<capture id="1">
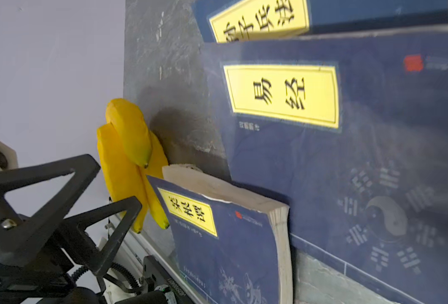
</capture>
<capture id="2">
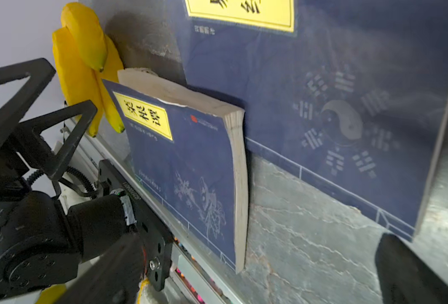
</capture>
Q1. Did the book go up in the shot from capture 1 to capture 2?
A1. yes

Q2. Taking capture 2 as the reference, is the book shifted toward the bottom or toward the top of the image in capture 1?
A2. toward the bottom

